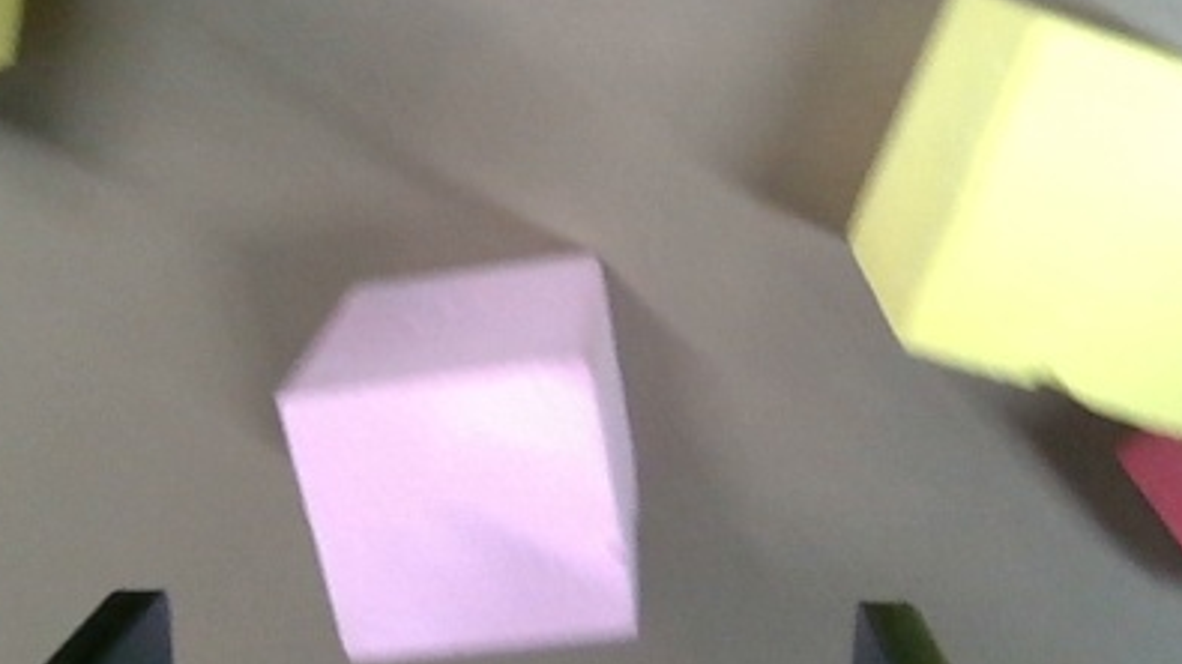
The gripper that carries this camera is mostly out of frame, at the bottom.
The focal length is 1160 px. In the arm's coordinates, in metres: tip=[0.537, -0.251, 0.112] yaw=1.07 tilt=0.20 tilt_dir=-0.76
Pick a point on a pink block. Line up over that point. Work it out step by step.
Pink block: pixel (453, 405)
Spot straight below the gripper: (546, 470)
Error right in the image ≈ -0.017 m
Error up in the image ≈ 0.014 m
Image right, in the arm's axes = (cos(yaw), sin(yaw)) = (cos(1.07), sin(1.07)) = (0.480, 0.877)
Image up, in the arm's axes = (-sin(yaw), cos(yaw)) = (-0.877, 0.480)
Move = error right · image right + error up · image up = -0.017 · (0.480, 0.877) + 0.014 · (-0.877, 0.480) = (-0.020, -0.008) m
New position = tip + move = (0.537, -0.251) + (-0.020, -0.008) = (0.517, -0.259) m
Length of the move = √((-0.020)² + (-0.008)²) = 0.022 m
Already lined up (within 0.02 m)? 0.022 ≥ 0.02, so no
